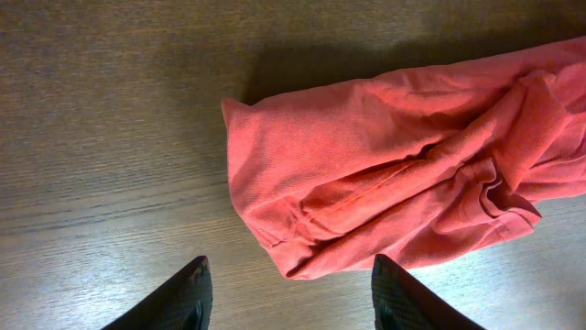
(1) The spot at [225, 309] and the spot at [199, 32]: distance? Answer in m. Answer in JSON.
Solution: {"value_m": 0.218}
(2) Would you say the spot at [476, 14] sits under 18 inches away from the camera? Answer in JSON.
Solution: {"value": true}
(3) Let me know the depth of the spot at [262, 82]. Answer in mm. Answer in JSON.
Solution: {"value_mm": 196}
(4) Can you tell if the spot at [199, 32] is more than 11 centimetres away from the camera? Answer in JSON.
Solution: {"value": true}
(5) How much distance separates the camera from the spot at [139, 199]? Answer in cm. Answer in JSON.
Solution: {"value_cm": 20.9}
